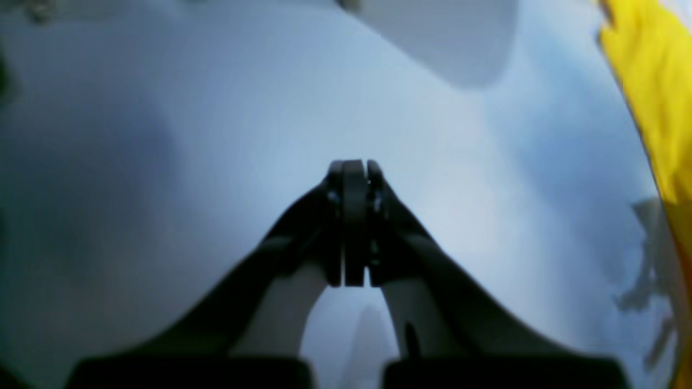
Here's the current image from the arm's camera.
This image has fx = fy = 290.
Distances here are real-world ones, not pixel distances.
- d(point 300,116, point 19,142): 266 mm.
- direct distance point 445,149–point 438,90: 66 mm.
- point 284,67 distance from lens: 301 mm.
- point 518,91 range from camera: 294 mm.
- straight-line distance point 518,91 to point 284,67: 239 mm.
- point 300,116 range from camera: 281 mm.
